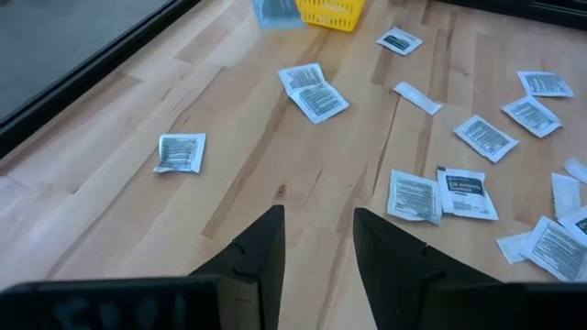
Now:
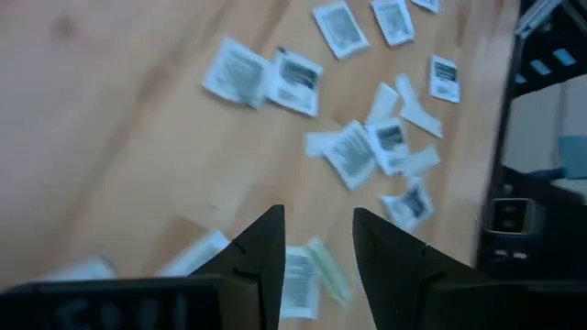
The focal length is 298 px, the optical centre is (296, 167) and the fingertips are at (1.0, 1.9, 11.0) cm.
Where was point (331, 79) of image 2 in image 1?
[496, 182]
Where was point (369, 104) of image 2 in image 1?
[550, 198]
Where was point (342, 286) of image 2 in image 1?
out of view
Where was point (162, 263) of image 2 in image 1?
out of view
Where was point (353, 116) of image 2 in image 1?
[539, 213]
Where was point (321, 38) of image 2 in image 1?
[471, 150]
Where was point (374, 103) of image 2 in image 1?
[555, 194]
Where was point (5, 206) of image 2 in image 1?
out of view
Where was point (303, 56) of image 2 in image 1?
[461, 168]
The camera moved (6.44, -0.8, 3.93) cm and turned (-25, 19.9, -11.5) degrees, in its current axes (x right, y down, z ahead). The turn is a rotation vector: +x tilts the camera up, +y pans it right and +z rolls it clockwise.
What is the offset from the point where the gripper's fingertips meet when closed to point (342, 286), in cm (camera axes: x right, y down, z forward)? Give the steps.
Match in image 1: out of view, so can't triangulate
Estimated depth ≈ 26.7 cm
Right of the camera = (x − centre x) × depth ÷ focal length = (342 − 296) × 26.7 ÷ 298 = 4.1 cm
Down from the camera = (y − centre y) × depth ÷ focal length = (286 − 167) × 26.7 ÷ 298 = 10.7 cm
Offset = (right, down, depth) − fingertips = (4.1, 10.7, 26.7) − (1.0, 1.9, 11.0) = (3.1, 8.8, 15.7) cm
Between the fingers? no
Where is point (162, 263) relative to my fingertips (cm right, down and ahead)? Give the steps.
Match in image 1: out of view, so can't triangulate
Estimated depth ≈ 21.2 cm
Right of the camera = (x − centre x) × depth ÷ focal length = (162 − 296) × 21.2 ÷ 298 = -9.5 cm
Down from the camera = (y − centre y) × depth ÷ focal length = (263 − 167) × 21.2 ÷ 298 = 6.8 cm
Offset = (right, down, depth) − fingertips = (-9.5, 6.8, 21.2) − (1.0, 1.9, 11.0) = (-10.5, 4.9, 10.2) cm
Between the fingers? no
